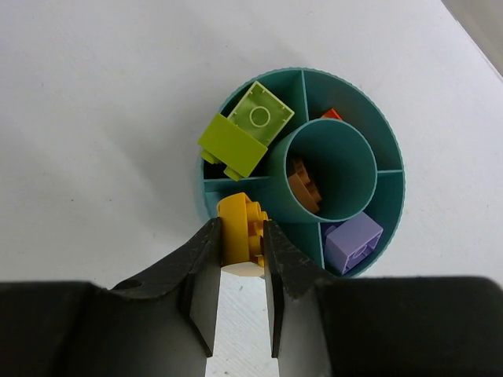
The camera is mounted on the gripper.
Operator: What distance is the purple brick at x=350, y=243 from the camera at? In metres, please.
Robot: The depth is 0.193 metres.
Operator: Let me know whether the purple brick at x=350, y=243 exceeds 0.03 metres in width. (Y/N)
Robot: Y
